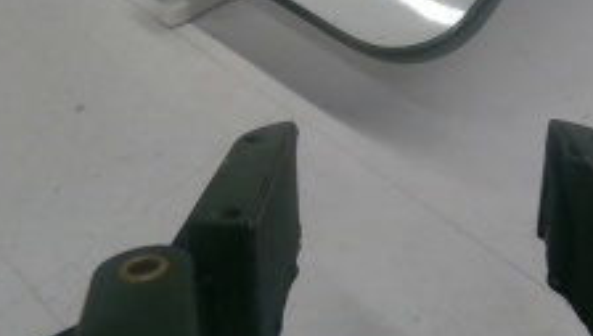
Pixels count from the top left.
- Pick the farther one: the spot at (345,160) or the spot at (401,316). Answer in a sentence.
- That would be the spot at (345,160).
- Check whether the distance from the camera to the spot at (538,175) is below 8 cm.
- No
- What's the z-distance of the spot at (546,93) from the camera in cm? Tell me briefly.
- 20.3 cm or so.
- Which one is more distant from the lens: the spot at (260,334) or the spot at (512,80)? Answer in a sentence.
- The farther one is the spot at (512,80).
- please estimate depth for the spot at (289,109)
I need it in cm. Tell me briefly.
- Close to 20.3 cm.
